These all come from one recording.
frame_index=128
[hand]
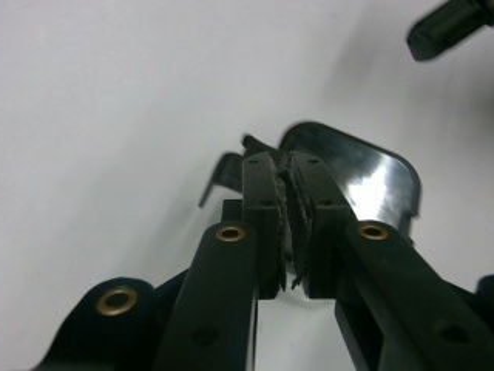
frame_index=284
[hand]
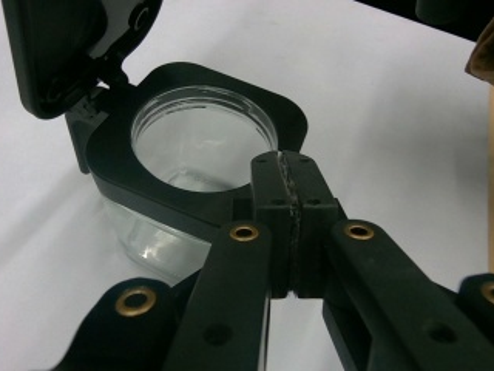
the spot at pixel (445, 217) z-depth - 231 mm.
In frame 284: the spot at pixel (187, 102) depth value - 153 mm.
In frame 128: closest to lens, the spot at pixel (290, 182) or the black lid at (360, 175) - The spot at pixel (290, 182).
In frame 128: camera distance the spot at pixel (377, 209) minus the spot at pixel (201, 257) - 89 mm.
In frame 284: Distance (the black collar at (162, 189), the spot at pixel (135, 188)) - 9 mm.
